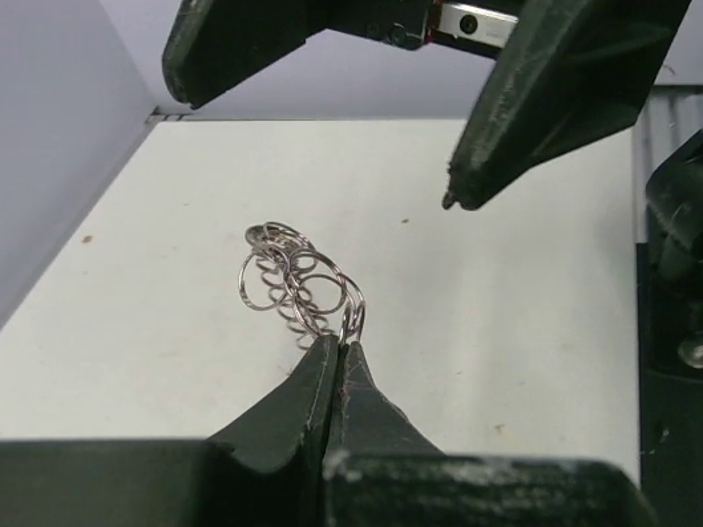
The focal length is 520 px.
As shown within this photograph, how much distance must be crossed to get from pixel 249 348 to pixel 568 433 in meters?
0.31

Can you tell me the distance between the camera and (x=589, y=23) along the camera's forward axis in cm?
11.6

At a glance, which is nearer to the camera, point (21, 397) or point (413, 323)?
point (413, 323)

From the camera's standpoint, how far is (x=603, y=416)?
41.7 centimetres

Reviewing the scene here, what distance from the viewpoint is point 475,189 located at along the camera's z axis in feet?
0.39

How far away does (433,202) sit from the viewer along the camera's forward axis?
61.5 centimetres

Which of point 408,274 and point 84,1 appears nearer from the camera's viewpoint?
point 408,274

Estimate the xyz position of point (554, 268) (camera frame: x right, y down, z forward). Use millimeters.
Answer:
(203, 6, 520)

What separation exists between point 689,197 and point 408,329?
0.846 ft

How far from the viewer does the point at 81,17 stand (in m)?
0.76

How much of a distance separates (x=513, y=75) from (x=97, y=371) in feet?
1.84

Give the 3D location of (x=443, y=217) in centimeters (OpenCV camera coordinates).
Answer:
(10.4, -5.2, 59.7)

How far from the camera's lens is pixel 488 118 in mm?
115

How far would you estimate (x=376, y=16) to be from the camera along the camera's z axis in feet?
0.57

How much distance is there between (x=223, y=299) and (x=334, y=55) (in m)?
0.39

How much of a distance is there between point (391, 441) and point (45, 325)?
0.66 meters

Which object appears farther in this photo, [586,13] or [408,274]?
[408,274]

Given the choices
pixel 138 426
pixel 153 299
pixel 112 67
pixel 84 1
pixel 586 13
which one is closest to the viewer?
pixel 586 13

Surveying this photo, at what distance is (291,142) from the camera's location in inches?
29.55

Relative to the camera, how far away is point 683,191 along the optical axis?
0.39 m

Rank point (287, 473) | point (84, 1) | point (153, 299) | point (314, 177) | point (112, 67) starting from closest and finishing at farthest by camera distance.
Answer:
point (287, 473), point (153, 299), point (314, 177), point (84, 1), point (112, 67)

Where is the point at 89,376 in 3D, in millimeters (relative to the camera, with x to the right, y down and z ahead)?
(-281, 121, 554)

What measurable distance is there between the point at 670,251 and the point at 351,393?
441 millimetres
